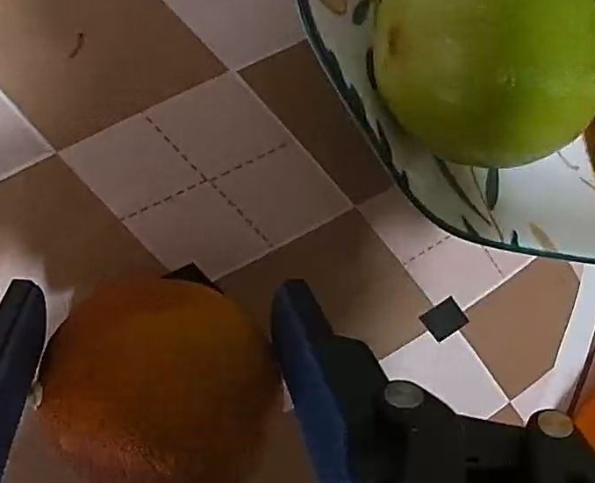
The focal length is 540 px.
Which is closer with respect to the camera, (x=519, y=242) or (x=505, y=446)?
(x=505, y=446)

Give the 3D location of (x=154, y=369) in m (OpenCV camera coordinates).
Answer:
(-0.026, 0.025, 0.097)

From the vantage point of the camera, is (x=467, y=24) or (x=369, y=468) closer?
(x=369, y=468)

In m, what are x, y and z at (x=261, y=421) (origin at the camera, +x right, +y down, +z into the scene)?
(-0.006, 0.037, 0.107)

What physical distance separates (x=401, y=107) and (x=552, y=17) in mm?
39

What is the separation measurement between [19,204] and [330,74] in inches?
3.38

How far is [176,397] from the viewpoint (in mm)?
97

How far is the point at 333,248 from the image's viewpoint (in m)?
0.155

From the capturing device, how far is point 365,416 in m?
0.082

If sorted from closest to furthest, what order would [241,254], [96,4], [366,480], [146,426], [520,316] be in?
[366,480], [146,426], [96,4], [241,254], [520,316]

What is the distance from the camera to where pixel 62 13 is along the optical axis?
12.1 centimetres

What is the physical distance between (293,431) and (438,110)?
0.349 feet

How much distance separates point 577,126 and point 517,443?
70 millimetres

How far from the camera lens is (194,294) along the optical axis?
0.112m

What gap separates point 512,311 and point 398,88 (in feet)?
0.348

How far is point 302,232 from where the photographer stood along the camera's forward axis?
15.1 centimetres

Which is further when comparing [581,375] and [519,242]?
[581,375]

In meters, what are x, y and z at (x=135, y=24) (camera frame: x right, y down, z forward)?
(-0.041, -0.057, 0.128)

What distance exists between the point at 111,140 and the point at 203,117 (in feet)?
0.082

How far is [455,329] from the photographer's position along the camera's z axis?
0.174 m

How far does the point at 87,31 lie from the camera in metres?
0.124

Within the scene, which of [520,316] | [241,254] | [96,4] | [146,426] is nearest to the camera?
[146,426]

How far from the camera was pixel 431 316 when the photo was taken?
0.170 meters
